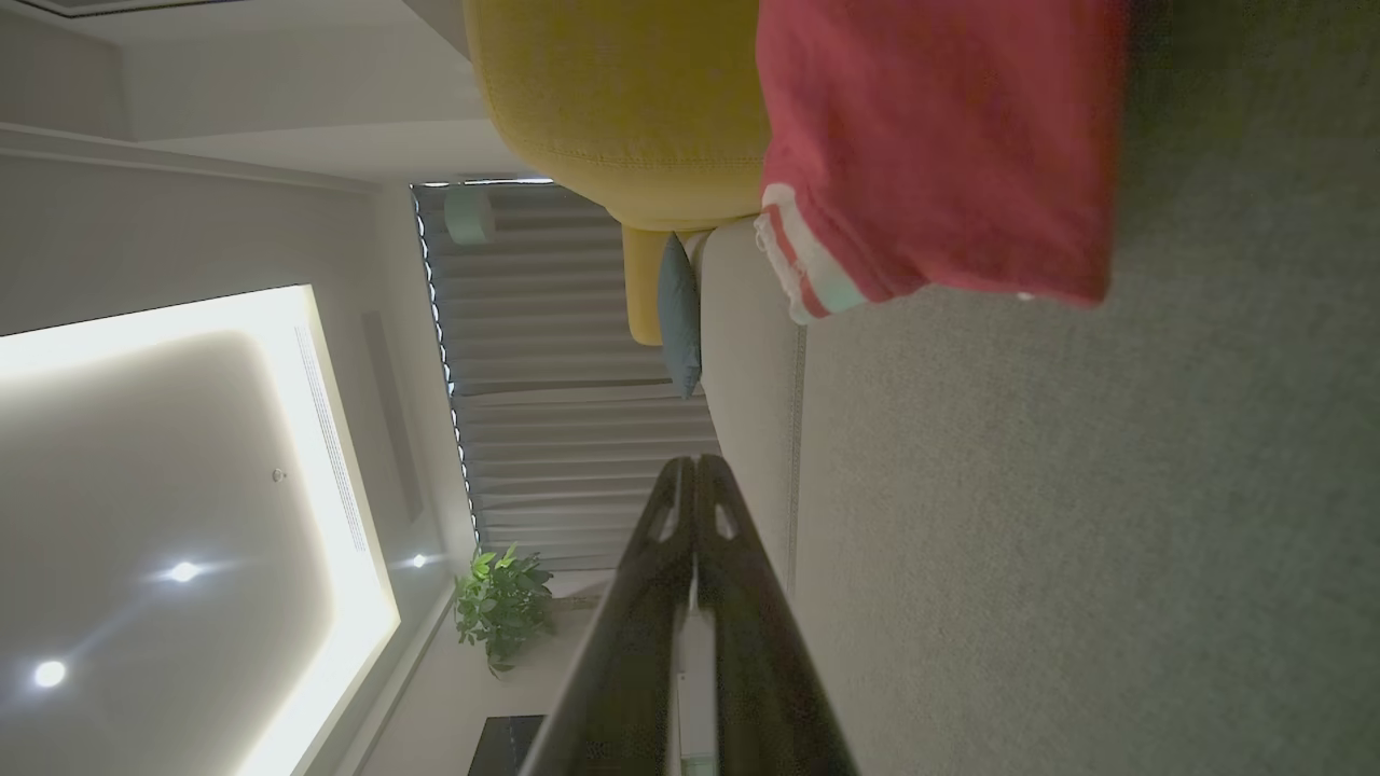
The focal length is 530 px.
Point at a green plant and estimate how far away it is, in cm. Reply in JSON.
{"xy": [500, 594], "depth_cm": 353.6}
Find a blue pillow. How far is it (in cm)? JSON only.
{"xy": [677, 292], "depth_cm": 177.0}
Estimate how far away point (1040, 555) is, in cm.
16.1
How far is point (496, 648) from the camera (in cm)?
349.5
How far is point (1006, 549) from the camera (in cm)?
17.6
